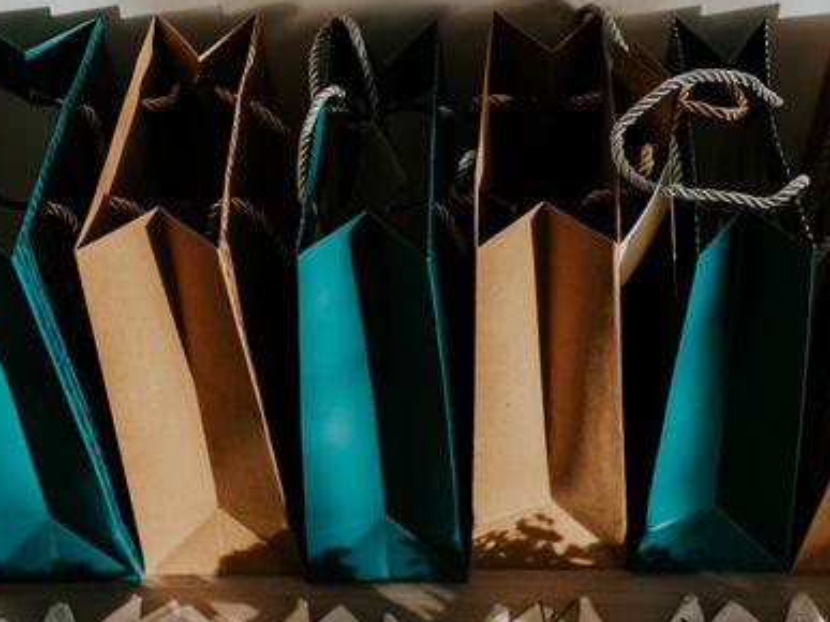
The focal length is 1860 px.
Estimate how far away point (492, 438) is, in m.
0.92
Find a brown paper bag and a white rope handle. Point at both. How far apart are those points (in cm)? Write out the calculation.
Brown paper bag: pixel (198, 305), depth ≈ 87.0 cm
White rope handle: pixel (700, 191), depth ≈ 85.7 cm
Offset across the image ≈ 23.9 cm
Depth offset = 87.0 − 85.7 = 1.3 cm
Distance = √(offset across the image² + depth offset²) = √(23.9² + 1.3²) = 23.9 cm
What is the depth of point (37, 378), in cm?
88.7
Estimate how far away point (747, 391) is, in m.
0.91
